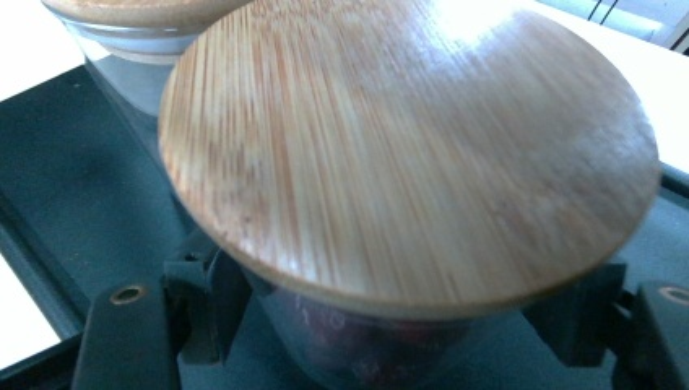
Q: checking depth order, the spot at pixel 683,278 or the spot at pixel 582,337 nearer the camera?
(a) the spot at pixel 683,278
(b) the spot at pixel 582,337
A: (b) the spot at pixel 582,337
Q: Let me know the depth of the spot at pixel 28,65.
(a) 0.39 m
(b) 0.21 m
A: (b) 0.21 m
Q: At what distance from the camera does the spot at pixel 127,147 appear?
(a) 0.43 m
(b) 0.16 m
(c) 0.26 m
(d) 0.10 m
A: (b) 0.16 m
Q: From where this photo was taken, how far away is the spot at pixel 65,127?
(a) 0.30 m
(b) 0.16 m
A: (b) 0.16 m
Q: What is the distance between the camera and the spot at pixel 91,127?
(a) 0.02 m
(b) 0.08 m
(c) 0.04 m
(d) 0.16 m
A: (d) 0.16 m
